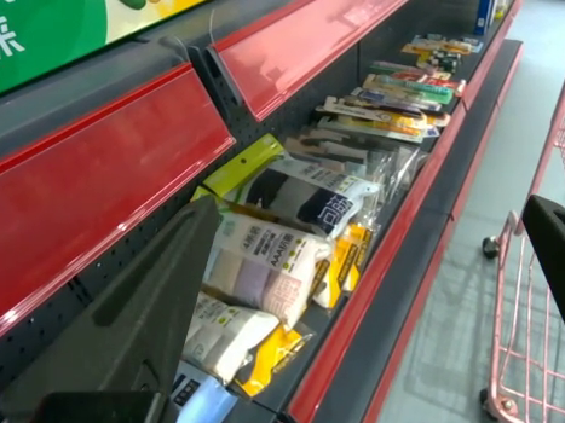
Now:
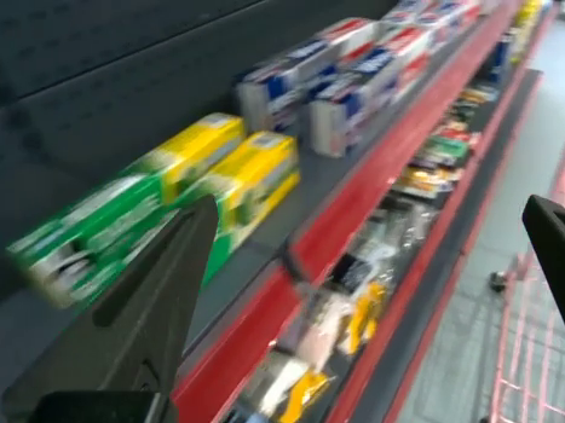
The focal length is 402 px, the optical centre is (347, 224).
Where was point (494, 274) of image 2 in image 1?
[485, 240]
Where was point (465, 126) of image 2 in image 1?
[450, 76]
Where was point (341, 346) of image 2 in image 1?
[318, 298]
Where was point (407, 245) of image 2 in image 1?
[391, 189]
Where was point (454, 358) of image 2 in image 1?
[446, 329]
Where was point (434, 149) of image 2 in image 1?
[419, 96]
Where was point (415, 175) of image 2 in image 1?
[399, 120]
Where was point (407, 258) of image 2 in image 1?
[392, 204]
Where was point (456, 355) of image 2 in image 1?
[449, 326]
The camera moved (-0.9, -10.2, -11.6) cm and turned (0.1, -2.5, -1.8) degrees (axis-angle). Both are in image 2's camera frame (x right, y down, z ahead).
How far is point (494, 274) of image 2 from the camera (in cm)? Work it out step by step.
In image 1: (485, 240)
Lens distortion: small
Corrected for the turn = (485, 240) rotated by (-0.1, 2.5, 1.8) degrees = (504, 246)
Shift in y = 246 - 274 = -28 px
Pixels from centre = 246 - 224 = 22 px
Depth = (focal length × move down - pixels from centre × move ahead) / shift = (402 × (-10.2) - 22 × (-11.6)) / (-28) = (-4100.4 - (-255.2)) / (-28) = -3845.2 / (-28) = 137.3 cm
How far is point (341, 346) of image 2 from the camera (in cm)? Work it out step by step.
In image 1: (318, 298)
Lens distortion: small
Corrected for the turn = (318, 298) rotated by (-0.1, 2.5, 1.8) degrees = (333, 298)
Shift in y = 298 - 346 = -48 px
Pixels from centre = 298 - 224 = 74 px
Depth = (focal length × move down - pixels from centre × move ahead) / shift = (402 × (-10.2) - 74 × (-11.6)) / (-48) = (-4100.4 - (-858.4)) / (-48) = -3242 / (-48) = 67.5 cm
